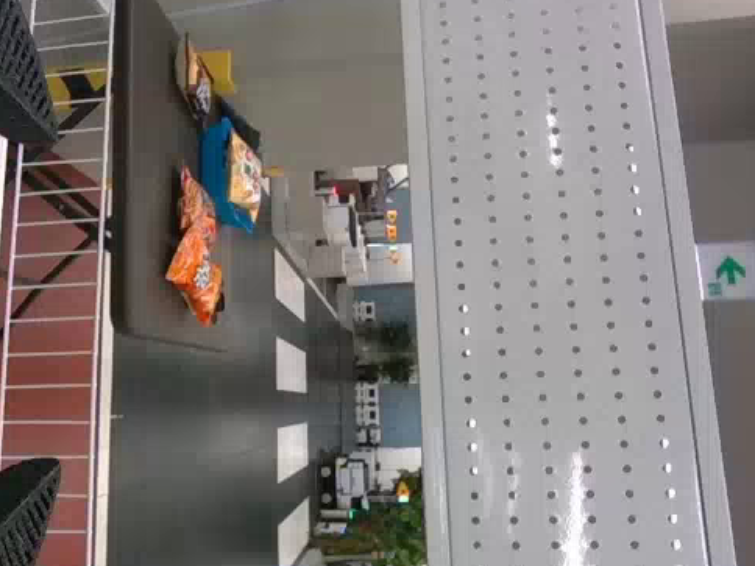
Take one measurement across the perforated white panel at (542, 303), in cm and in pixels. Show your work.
True size: about 19.1 cm
Edges: (417, 311), (699, 295)
Apparent size = sqrt((699 - 417)^2 + (311 - 295)^2) = 282 px
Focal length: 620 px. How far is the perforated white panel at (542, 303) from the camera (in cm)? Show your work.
Distance = focal length * true size / apparent size = 620 * 19.1 / 282 = 42.0 cm
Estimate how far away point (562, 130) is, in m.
0.45
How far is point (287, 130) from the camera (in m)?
2.14
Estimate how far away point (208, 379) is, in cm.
407.3
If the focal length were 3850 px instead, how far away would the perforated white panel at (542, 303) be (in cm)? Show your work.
Distance = focal length * true size / apparent size = 3850 * 19.1 / 282 = 260.8 cm
